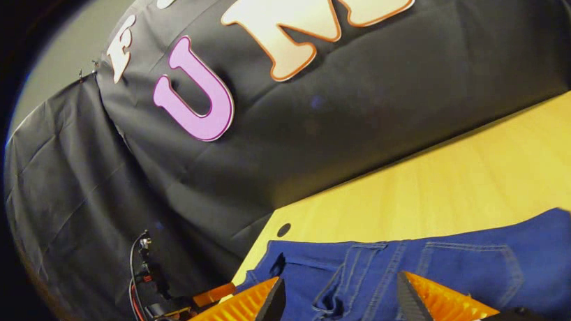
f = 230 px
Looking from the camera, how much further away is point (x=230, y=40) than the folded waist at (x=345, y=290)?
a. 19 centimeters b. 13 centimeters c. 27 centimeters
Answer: c. 27 centimeters
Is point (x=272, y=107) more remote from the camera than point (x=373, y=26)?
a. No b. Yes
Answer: b. Yes
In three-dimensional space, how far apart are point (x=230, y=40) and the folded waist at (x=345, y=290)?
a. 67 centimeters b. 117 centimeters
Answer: a. 67 centimeters
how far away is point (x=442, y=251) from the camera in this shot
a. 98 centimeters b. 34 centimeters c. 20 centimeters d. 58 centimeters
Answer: c. 20 centimeters
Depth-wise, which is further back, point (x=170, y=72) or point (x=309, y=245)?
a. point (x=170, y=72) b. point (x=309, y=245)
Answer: a. point (x=170, y=72)
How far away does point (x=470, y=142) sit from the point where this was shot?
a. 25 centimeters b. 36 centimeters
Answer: b. 36 centimeters
